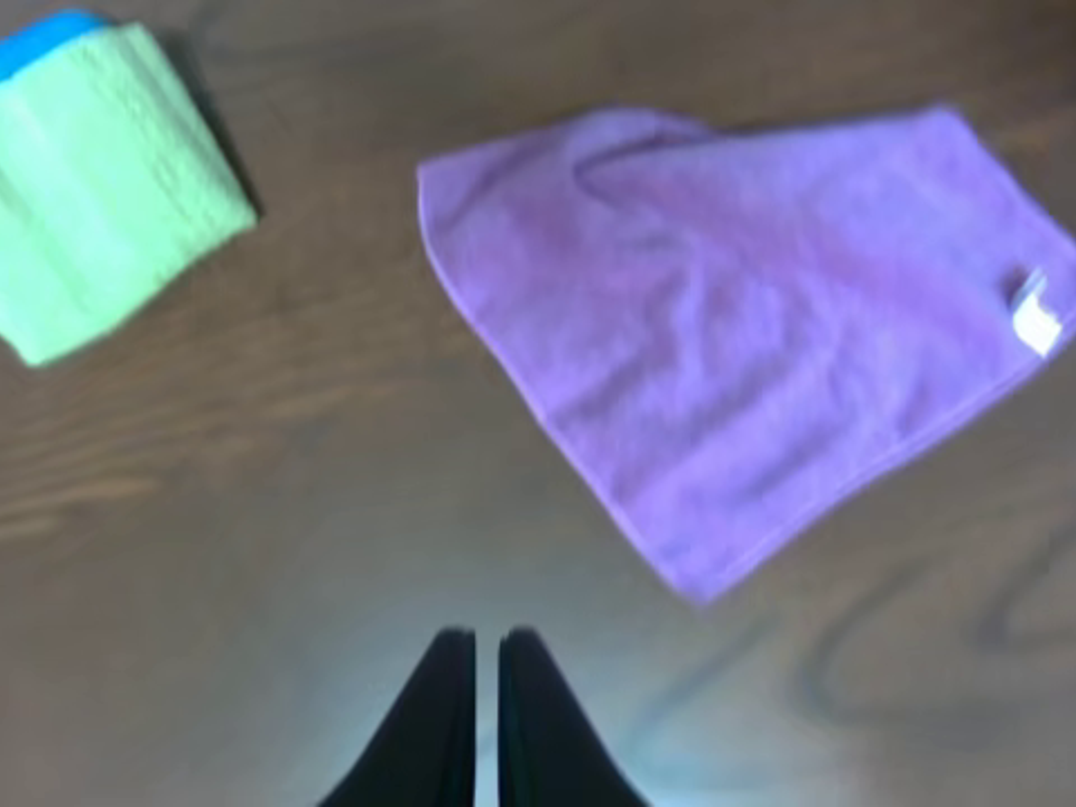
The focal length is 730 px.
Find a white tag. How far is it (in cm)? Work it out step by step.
Pixel: (1036, 323)
Endpoints: (1023, 285), (1047, 353)
Span in pixels = √((1047 − 1023)² + (353 − 285)²) = 72 px
True span ≈ 3.8 cm
Depth = focal length × true span ÷ span in pixels = 730 × 3.8 ÷ 72 = 38.5 cm
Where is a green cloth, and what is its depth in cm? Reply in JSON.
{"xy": [79, 193], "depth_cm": 37.3}
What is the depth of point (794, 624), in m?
0.37
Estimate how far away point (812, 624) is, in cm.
36.9
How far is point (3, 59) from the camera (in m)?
0.38
